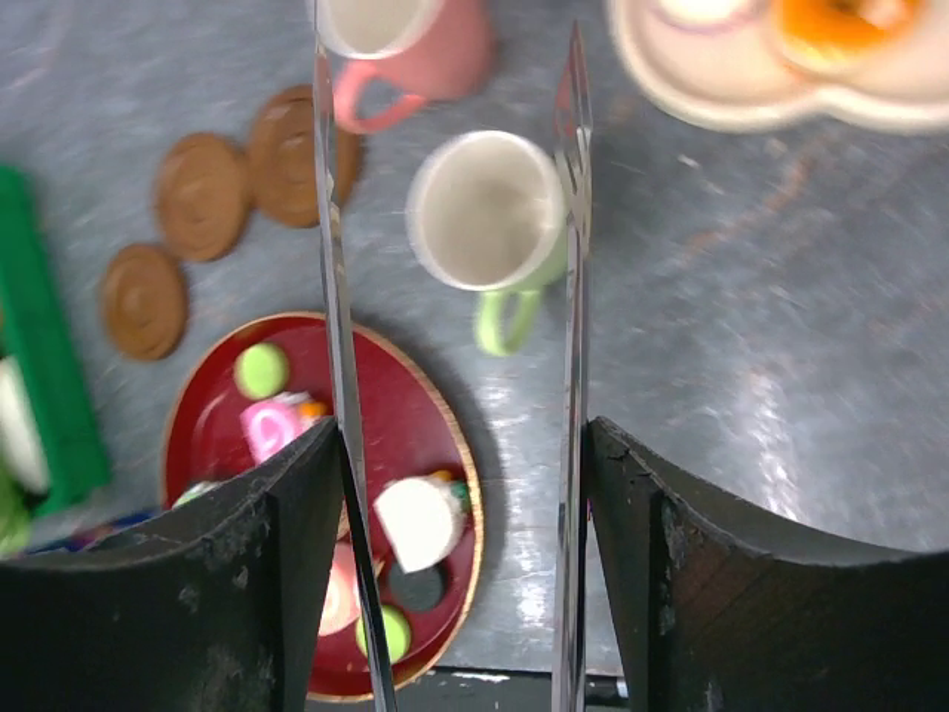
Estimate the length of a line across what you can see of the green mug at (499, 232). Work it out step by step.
Real size: about 7.9 cm
Endpoints: (436, 278), (560, 190)
Apparent size = sqrt((560 - 436)^2 + (278 - 190)^2) = 152 px
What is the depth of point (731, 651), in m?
0.068
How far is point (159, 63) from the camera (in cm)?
52.0
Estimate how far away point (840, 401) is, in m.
0.330
